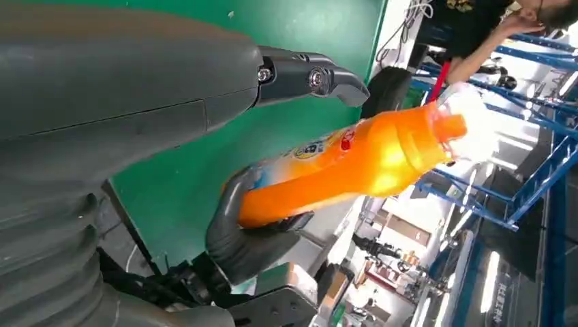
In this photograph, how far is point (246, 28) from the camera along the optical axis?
372 mm

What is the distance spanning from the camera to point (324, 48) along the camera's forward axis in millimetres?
604

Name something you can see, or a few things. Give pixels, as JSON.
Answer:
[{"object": "bottle", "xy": [355, 160]}]
